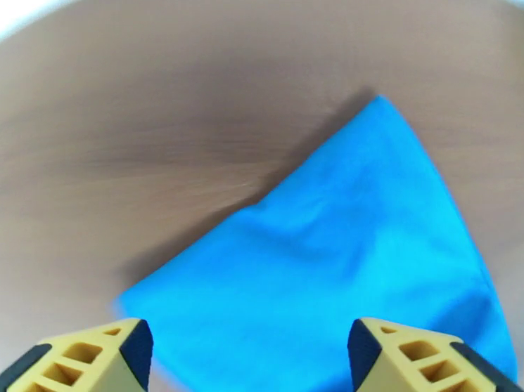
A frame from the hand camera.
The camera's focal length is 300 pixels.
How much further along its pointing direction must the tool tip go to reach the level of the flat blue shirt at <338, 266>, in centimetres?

7.3

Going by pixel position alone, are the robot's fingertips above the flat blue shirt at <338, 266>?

no

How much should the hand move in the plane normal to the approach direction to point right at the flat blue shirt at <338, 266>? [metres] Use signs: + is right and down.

[0.049, 0.039]

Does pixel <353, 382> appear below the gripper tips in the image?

yes

